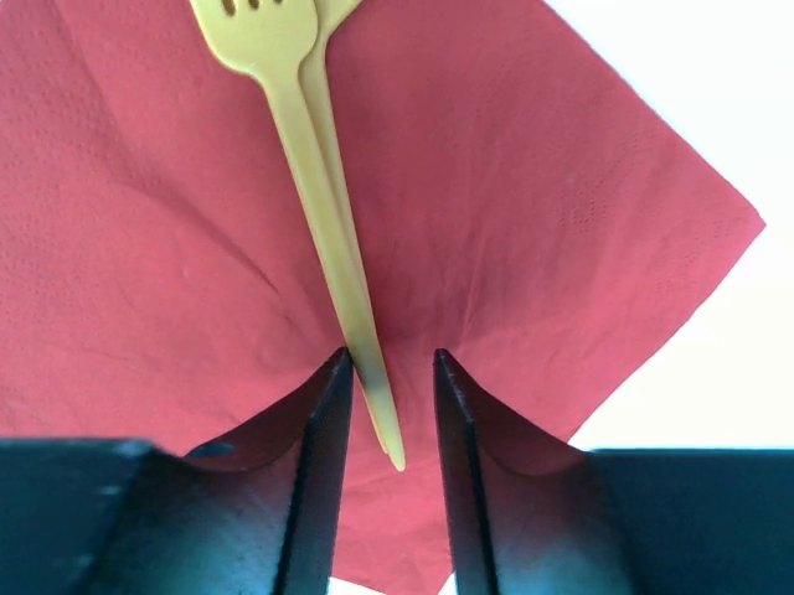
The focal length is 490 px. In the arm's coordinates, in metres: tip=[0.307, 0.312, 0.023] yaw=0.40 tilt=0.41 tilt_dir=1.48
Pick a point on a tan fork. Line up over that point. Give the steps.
Tan fork: at (261, 37)
Spot straight below the gripper: (388, 351)
Offset right in the picture ~ -0.026 m
Offset up in the picture ~ 0.087 m
Picture right, in the arm's axes = (cos(yaw), sin(yaw)) = (cos(0.40), sin(0.40)) = (0.921, 0.389)
Picture up, in the arm's axes = (-sin(yaw), cos(yaw)) = (-0.389, 0.921)
Move = offset right * picture right + offset up * picture up = -0.026 * (0.921, 0.389) + 0.087 * (-0.389, 0.921) = (-0.058, 0.070) m
New position = tip + move = (0.307, 0.312) + (-0.058, 0.070) = (0.249, 0.382) m
Distance to move = sqrt((-0.058)**2 + 0.070**2) = 0.091 m
Lined up already (within 0.02 m)? 0.091 >= 0.02, so no
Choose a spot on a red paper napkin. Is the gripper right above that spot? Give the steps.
Red paper napkin: at (544, 232)
Spot straight below the gripper: (388, 351)
Offset right in the picture ~ 0.045 m
Offset up in the picture ~ 0.037 m
Picture right, in the arm's axes = (cos(yaw), sin(yaw)) = (cos(0.40), sin(0.40)) = (0.921, 0.389)
Picture up, in the arm's axes = (-sin(yaw), cos(yaw)) = (-0.389, 0.921)
Move = offset right * picture right + offset up * picture up = 0.045 * (0.921, 0.389) + 0.037 * (-0.389, 0.921) = (0.027, 0.052) m
New position = tip + move = (0.307, 0.312) + (0.027, 0.052) = (0.334, 0.364) m
Distance to move = sqrt(0.027**2 + 0.052**2) = 0.059 m
Lined up (within 0.02 m)? 0.059 >= 0.02, so no
